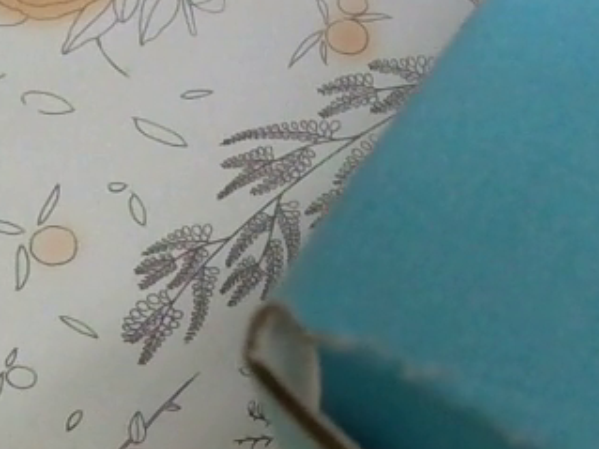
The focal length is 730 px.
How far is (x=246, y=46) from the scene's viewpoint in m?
0.19

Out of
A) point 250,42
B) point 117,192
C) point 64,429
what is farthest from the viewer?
point 250,42

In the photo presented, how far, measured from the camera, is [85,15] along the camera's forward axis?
0.19m

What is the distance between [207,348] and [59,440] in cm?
3.4

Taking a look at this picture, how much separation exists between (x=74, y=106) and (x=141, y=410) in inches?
2.80

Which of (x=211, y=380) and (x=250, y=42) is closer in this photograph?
(x=211, y=380)

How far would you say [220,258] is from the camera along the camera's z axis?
0.554ft

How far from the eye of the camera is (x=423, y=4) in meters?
0.20

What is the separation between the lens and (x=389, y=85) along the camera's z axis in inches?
7.61

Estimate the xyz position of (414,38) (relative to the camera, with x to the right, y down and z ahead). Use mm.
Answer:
(31, -50, 200)

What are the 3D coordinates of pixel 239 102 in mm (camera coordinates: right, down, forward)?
(-14, -29, 184)

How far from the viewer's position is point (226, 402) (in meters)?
0.16

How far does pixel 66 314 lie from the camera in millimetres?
159

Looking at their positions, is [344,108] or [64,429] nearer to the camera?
[64,429]

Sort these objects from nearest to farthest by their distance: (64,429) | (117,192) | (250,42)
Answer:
1. (64,429)
2. (117,192)
3. (250,42)

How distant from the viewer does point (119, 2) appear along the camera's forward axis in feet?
0.62

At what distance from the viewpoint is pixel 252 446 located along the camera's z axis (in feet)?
0.51

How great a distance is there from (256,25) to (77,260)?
74mm

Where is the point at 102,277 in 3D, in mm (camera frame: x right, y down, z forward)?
(-42, 12, 164)

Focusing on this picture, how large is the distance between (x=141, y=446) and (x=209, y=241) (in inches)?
1.84

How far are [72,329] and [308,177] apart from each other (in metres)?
0.06

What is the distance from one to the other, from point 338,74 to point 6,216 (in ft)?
0.28

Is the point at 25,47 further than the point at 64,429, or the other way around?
the point at 25,47
